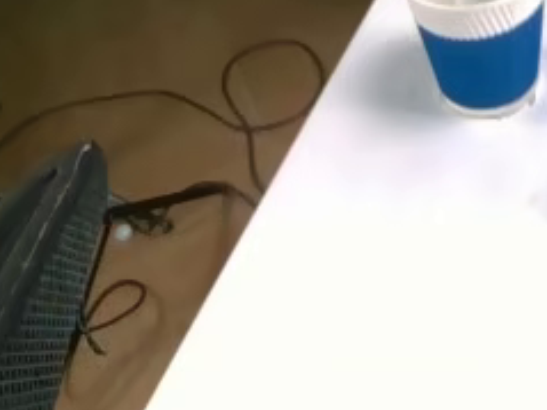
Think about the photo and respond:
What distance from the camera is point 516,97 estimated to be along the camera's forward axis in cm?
41.1

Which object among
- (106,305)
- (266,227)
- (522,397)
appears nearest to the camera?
(522,397)

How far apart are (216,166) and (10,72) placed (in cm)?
81.1

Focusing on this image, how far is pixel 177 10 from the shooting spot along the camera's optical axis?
6.523 feet

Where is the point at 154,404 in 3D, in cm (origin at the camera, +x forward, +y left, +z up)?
(38.9, 6.1, -10.3)

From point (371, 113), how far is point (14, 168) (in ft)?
5.006

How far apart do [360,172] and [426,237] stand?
0.062m

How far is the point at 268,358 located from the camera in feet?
1.257

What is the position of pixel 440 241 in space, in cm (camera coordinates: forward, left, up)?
(38.9, -8.9, -1.9)

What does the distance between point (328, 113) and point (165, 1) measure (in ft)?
5.456

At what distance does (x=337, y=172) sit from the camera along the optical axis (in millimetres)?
439

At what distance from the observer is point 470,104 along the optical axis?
420 mm

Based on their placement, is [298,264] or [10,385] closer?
[10,385]

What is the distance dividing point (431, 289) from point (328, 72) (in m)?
1.327

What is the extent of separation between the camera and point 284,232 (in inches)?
16.79

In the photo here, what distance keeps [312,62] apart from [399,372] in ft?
4.588

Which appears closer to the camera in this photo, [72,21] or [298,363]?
[298,363]

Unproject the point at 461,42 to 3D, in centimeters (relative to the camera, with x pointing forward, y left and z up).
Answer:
(37.7, -9.8, 8.4)

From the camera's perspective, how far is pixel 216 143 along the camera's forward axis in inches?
64.77

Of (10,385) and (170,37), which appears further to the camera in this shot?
(170,37)

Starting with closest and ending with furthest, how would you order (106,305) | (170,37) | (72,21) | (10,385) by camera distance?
(10,385) < (106,305) < (170,37) < (72,21)

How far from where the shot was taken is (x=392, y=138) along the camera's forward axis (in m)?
0.441

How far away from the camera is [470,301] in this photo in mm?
363
